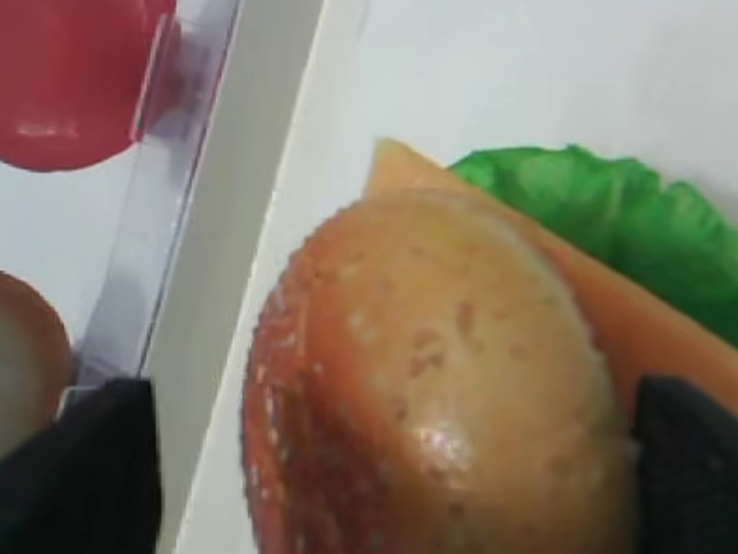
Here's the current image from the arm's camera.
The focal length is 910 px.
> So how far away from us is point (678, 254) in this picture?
Around 0.179 m.
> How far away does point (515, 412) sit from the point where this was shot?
Around 0.106 m.
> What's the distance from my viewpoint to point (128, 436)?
0.109 m, roughly.
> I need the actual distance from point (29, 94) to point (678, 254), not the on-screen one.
Somewhere around 0.188 m.
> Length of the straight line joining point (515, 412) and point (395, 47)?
They're about 0.172 m apart.
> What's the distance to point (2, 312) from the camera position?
I'd say 0.288 m.
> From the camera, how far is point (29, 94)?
Maybe 0.267 m.
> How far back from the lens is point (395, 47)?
Roughly 0.258 m from the viewpoint.
